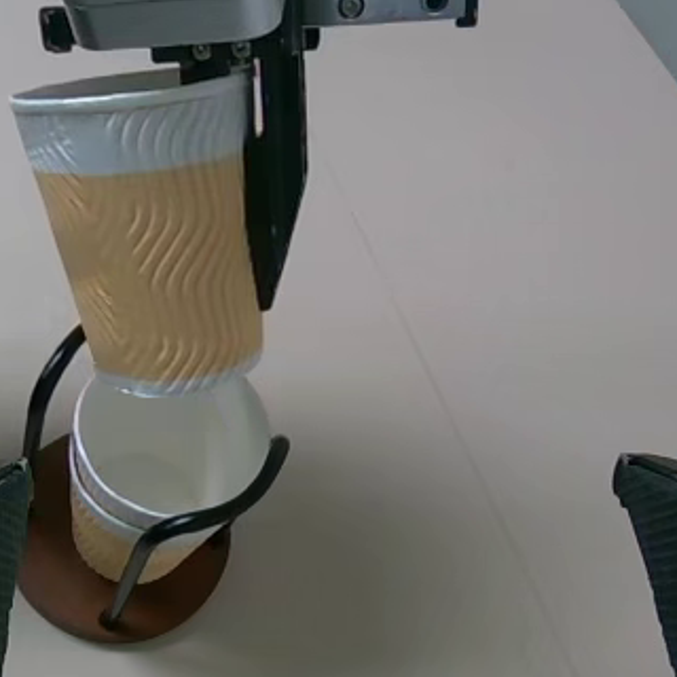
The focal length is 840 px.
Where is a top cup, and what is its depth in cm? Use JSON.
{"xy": [136, 153], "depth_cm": 21.2}
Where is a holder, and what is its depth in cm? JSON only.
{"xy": [58, 582], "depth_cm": 36.4}
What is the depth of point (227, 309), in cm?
24.3
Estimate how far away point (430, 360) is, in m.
0.494
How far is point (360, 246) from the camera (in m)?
0.524
